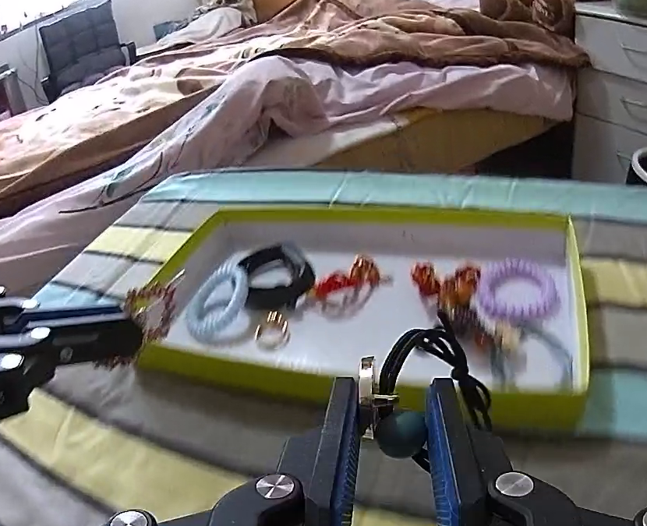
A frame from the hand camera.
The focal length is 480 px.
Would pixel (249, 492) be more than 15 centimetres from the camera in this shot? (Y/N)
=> N
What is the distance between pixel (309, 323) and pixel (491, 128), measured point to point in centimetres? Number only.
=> 91.0
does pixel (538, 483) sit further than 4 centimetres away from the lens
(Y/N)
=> Y
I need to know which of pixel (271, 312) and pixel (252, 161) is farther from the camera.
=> pixel (252, 161)
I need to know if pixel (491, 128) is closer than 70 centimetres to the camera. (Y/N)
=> N
